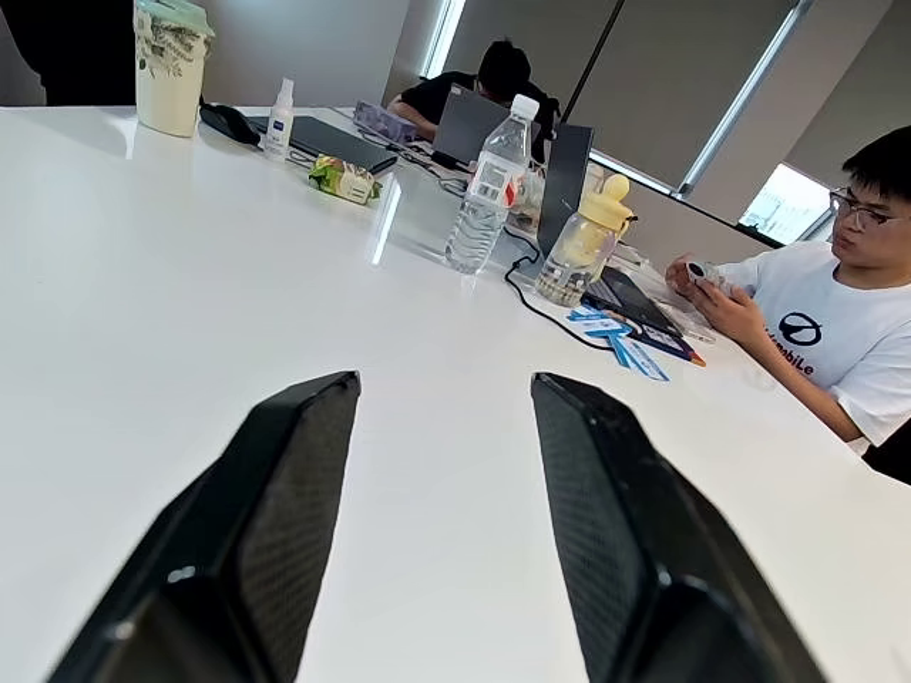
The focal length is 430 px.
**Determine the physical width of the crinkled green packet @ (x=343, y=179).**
54 millimeters.

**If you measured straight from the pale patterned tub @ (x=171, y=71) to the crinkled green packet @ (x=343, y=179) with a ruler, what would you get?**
248 millimeters.

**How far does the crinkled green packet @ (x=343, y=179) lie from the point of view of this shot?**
687 millimeters.

